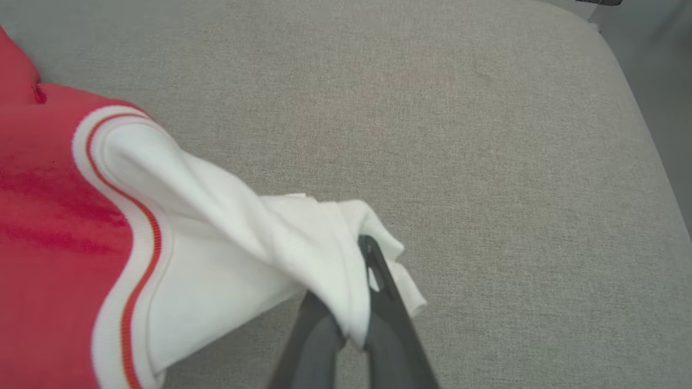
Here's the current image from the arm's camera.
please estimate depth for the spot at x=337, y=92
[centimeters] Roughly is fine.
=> 31
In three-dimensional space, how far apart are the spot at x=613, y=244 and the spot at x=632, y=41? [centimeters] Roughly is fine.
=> 116
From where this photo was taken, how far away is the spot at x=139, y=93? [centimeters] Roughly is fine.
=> 30
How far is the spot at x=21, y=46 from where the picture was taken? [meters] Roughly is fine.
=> 0.33
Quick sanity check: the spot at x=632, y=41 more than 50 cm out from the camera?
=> yes
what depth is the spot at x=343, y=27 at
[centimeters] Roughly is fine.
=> 36
